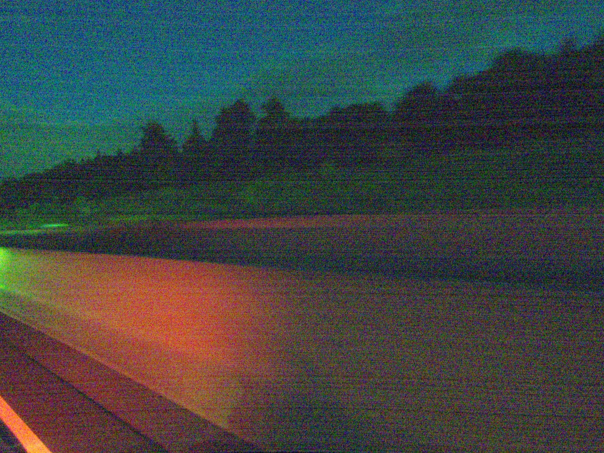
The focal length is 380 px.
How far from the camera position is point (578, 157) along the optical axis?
80.3ft

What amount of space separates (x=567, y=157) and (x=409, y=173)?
34.8 feet

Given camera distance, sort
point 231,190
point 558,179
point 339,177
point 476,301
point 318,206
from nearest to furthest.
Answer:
1. point 476,301
2. point 558,179
3. point 318,206
4. point 339,177
5. point 231,190

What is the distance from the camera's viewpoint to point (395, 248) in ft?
12.2

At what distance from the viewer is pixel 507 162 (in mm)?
27007

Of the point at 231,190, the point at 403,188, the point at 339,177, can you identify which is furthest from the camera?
the point at 231,190

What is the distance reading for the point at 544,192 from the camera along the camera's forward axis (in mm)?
22300

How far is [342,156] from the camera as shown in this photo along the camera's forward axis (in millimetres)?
66451

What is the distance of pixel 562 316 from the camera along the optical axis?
1736mm

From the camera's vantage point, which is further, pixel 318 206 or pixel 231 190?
pixel 231 190

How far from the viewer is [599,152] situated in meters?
24.0

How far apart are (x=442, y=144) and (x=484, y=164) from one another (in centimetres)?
3667

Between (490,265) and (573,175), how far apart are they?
967 inches

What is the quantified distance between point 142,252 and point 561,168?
2604cm

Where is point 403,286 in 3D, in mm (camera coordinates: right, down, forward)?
(577, 331, 2186)

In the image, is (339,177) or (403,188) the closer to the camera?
(403,188)

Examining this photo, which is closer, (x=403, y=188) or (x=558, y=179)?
(x=558, y=179)

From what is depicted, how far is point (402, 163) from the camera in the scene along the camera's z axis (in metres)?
35.2

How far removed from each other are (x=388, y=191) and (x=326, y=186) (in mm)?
7110

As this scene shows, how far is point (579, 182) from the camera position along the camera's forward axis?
2212 centimetres

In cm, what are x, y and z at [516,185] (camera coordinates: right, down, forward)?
(1331, -248, 2416)

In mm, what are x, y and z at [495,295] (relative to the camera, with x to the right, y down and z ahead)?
(942, 326, 1893)

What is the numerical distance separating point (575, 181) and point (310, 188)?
68.7 ft
